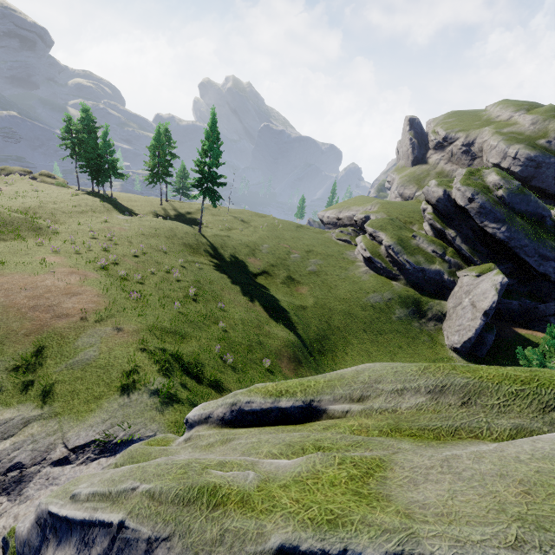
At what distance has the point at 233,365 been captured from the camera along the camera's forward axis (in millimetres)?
17516

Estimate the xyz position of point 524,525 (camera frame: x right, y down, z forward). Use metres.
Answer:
(1.47, 1.47, 1.65)

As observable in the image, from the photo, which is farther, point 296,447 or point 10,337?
point 10,337

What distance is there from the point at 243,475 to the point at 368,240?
41.6 m

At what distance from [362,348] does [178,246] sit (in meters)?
23.6

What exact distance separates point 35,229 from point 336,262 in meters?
34.7

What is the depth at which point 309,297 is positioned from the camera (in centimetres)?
3338

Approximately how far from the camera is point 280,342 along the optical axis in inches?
912

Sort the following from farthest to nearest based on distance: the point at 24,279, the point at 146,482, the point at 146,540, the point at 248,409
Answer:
the point at 24,279 > the point at 248,409 > the point at 146,482 > the point at 146,540

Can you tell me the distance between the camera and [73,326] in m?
14.3

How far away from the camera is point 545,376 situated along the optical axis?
3066mm

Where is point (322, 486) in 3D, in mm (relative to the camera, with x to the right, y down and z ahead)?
(409, 1910, 2541)

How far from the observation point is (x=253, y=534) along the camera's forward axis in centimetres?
233

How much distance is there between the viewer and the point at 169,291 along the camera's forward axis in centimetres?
2298

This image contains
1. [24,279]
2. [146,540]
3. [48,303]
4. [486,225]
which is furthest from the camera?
[486,225]

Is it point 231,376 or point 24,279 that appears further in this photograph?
point 24,279

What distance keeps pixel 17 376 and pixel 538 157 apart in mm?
67864

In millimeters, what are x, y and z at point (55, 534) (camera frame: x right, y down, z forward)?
(-3412, 3960, 4273)

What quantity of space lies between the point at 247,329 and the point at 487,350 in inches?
962

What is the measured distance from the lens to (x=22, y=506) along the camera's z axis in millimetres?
8039

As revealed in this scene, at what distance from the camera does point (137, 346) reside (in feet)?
45.4

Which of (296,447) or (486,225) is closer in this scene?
(296,447)

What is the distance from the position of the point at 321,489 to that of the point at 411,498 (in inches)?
30.1
